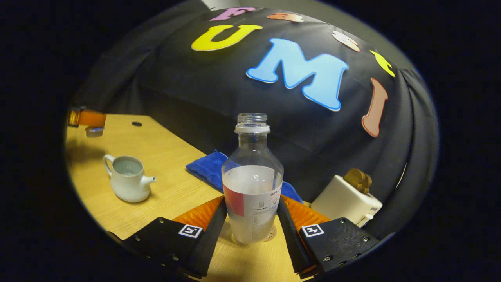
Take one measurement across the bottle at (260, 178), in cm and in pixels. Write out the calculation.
True size ≈ 5.1 cm
Opposite edges: (222, 178), (282, 178)
Size in pixels = 282 - 222 = 60 px
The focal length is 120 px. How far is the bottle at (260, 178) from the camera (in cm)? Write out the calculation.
Distance = focal length * true size / size in pixels = 120 * 5.1 / 60 = 10.2 cm
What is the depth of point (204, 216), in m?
0.087
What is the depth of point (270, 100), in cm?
37.9
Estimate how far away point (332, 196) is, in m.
0.265
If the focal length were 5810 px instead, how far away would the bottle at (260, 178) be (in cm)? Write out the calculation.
Distance = focal length * true size / size in pixels = 5810 * 5.1 / 60 = 493.8 cm
